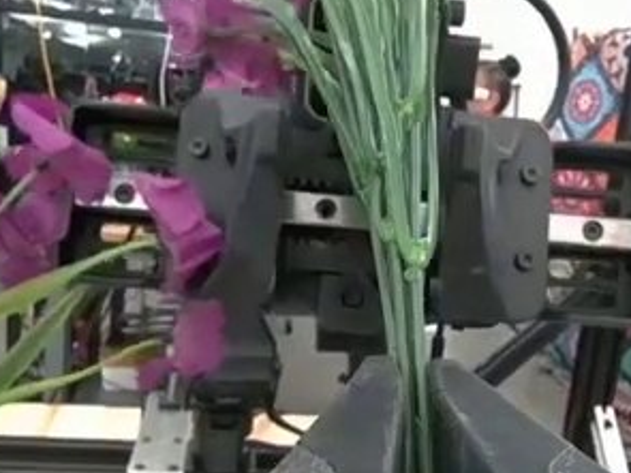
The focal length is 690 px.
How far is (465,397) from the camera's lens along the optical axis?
0.09m

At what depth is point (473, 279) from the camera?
0.20 m

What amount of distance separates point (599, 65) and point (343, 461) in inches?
141.23

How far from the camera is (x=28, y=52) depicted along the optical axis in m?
4.17

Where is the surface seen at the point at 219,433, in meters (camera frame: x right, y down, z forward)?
(-0.091, 0.188, 0.656)

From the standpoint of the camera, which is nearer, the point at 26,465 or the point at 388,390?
the point at 388,390

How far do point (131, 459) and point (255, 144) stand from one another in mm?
550

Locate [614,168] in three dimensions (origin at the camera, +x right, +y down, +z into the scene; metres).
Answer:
(0.092, -0.021, 0.208)

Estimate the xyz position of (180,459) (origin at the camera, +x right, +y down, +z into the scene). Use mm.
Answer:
(-130, 216, 668)

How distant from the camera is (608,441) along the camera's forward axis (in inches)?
26.26

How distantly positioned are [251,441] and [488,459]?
2.174 ft

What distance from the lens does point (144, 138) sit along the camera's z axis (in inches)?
8.37

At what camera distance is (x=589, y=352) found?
684mm

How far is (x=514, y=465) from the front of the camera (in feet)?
0.22

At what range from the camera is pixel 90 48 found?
4.24 meters

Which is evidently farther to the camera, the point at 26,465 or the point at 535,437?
the point at 26,465

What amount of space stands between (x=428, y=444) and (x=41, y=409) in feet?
2.52

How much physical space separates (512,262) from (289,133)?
7.2 cm

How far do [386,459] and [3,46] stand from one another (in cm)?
458.4

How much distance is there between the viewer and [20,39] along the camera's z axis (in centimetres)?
415.1
